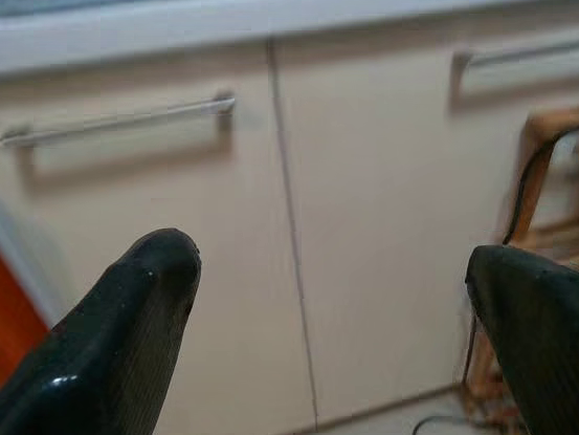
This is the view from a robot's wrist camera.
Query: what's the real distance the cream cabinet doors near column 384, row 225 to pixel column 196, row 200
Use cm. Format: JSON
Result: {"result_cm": 22}
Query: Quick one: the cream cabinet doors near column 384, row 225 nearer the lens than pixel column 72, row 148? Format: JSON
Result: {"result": false}
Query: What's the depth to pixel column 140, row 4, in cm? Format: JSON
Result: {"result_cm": 34}
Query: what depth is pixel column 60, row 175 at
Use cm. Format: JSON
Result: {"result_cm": 38}
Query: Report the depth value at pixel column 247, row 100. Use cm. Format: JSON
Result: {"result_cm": 38}
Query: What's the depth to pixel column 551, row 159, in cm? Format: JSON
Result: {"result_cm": 49}
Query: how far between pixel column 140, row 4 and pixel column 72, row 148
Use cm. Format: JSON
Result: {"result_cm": 13}
